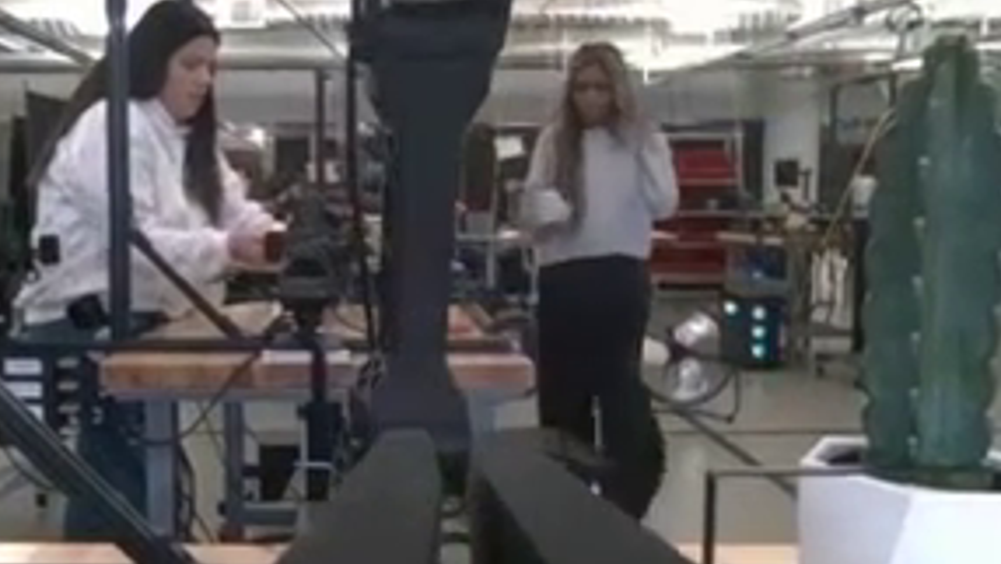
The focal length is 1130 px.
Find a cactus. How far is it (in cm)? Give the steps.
Position in the image: (939, 246)
Opposite edges: (912, 470), (961, 38)
Span in the image = √((961 − 912)² + (470 − 38)²) = 435 px
Real span ≈ 21.8 cm
Distance from the camera = focal length × real span ÷ span in the image = 1130 × 21.8 ÷ 435 = 56.6 cm
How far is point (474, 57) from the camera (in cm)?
68.4
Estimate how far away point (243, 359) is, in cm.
188.3
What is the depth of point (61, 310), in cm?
200.8
